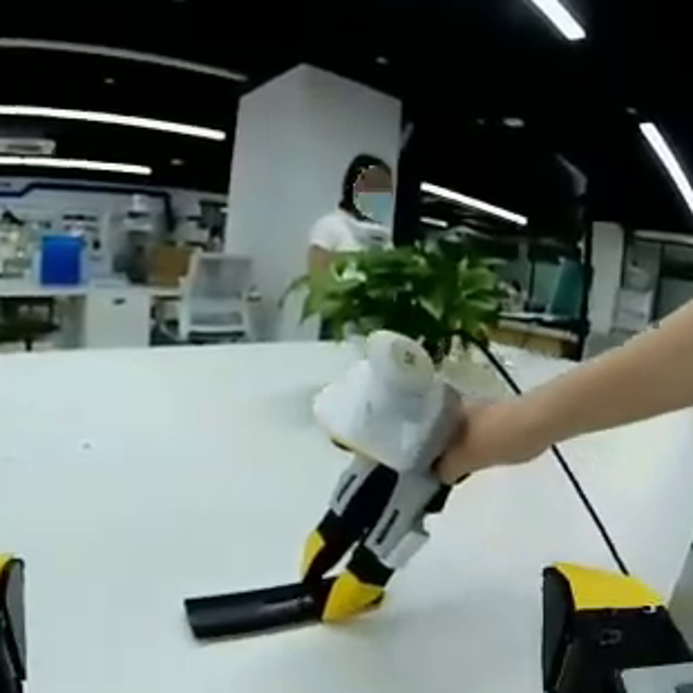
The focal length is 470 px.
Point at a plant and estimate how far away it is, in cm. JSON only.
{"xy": [437, 293], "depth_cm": 69.6}
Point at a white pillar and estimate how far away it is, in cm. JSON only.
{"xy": [307, 119], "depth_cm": 305.3}
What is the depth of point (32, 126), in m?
4.32
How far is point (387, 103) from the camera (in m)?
3.33
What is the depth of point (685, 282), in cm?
366.8
